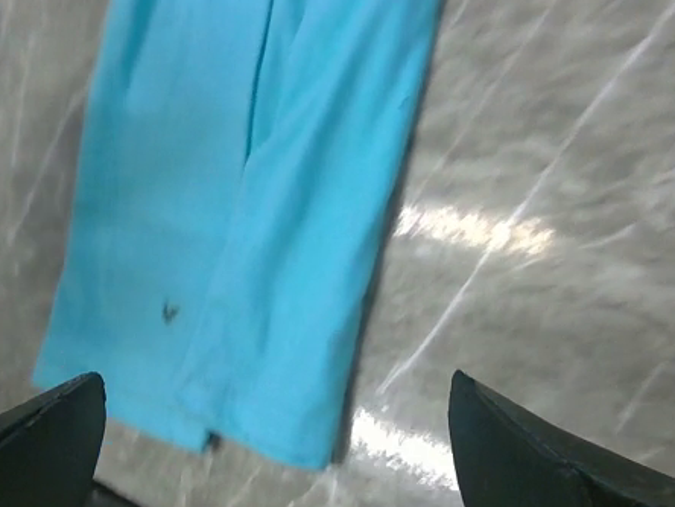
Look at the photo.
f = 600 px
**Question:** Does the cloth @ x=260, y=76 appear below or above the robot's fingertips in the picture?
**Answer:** above

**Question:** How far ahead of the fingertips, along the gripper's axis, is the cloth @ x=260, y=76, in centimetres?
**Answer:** 21.0 centimetres

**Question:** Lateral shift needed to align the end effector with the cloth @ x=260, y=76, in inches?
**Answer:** left 0.6 inches

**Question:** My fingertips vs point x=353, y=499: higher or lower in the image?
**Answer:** higher

